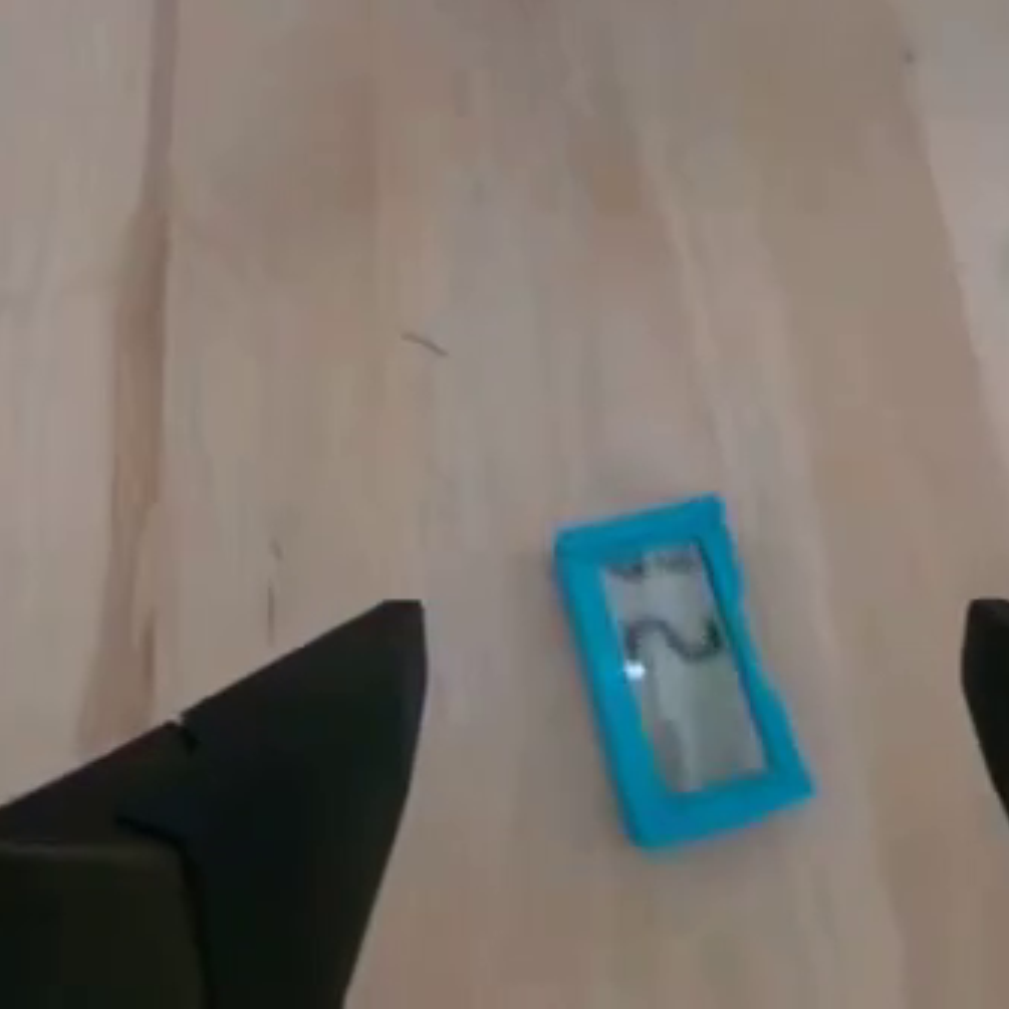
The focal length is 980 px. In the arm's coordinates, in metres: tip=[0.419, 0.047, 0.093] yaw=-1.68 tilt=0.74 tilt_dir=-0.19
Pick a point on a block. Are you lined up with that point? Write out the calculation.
Block: pixel (676, 673)
Going straight down, the gripper lands at: (617, 726)
Gap right in the picture ~ 0.013 m
Gap up in the picture ~ 0.011 m
Picture right, in the arm's axes = (cos(yaw), sin(yaw)) = (cos(-1.68), sin(-1.68)) = (-0.109, -0.994)
Picture up, in the arm's axes = (-sin(yaw), cos(yaw)) = (0.994, -0.109)
Move = gap right * picture right + gap up * picture up = 0.013 * (-0.109, -0.994) + 0.011 * (0.994, -0.109) = (0.010, -0.014) m
Target = tip + move = (0.419, 0.047) + (0.010, -0.014) = (0.429, 0.033) m
Length of the move = sqrt(0.010**2 + (-0.014)**2) = 0.017 m
Lined up (within 0.02 m)? 0.017 < 0.02, so yes
